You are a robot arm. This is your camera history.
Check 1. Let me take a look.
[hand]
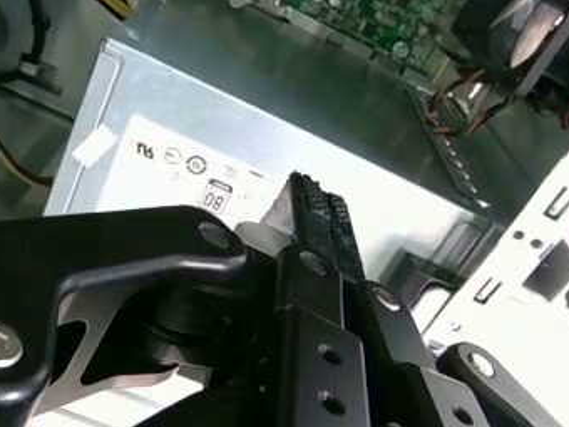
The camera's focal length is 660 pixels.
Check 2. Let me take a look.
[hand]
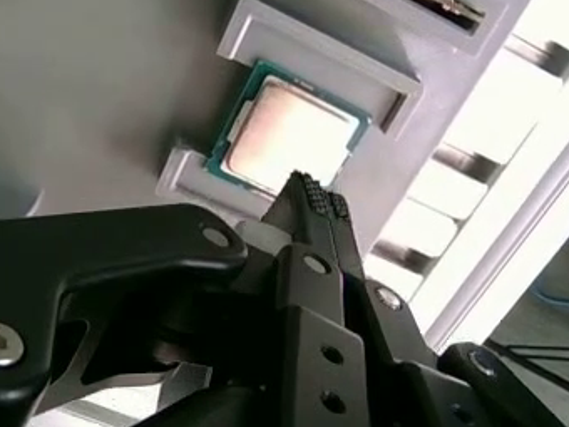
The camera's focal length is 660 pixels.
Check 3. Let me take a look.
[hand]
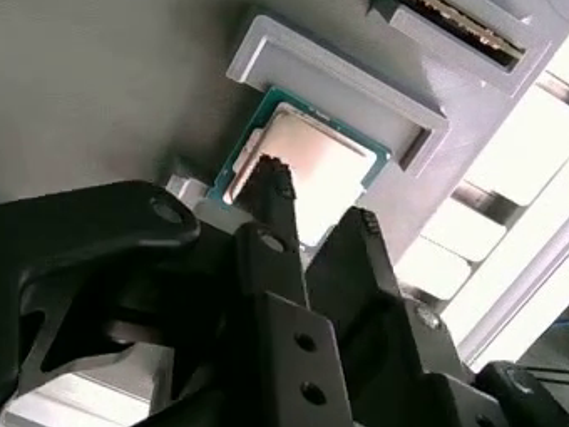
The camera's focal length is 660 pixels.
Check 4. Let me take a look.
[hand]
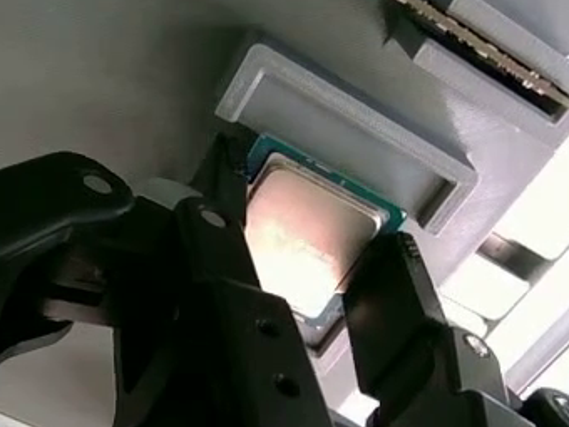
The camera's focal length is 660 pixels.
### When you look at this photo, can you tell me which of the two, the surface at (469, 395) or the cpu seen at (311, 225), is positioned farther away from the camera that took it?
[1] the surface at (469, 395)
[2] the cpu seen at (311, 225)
2

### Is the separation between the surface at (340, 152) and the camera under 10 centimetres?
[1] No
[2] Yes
1

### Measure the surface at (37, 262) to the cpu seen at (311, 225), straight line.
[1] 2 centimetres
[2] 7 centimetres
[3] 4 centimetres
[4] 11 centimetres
2

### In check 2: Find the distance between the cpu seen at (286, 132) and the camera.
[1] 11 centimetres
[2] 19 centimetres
2

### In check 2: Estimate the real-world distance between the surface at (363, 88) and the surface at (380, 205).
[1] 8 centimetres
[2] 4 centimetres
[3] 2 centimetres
2

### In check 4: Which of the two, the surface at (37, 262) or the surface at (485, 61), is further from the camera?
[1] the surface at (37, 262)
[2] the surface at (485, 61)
2

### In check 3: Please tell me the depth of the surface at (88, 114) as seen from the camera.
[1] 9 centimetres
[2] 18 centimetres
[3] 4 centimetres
2

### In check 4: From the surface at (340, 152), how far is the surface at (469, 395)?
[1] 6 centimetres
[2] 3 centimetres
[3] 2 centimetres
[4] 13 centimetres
1

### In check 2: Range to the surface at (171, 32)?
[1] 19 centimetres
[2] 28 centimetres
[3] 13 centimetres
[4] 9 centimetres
1

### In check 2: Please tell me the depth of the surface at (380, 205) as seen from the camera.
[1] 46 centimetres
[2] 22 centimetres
2

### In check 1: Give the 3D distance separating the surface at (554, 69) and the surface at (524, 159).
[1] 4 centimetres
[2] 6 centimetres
2

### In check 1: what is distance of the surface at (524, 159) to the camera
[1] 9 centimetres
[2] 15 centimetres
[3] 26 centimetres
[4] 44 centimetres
3

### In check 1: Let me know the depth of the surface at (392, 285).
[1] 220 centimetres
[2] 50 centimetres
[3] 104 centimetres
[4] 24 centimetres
4

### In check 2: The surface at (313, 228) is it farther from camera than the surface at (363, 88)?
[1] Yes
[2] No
2

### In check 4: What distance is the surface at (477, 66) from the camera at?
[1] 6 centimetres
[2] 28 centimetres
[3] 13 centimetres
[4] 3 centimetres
3

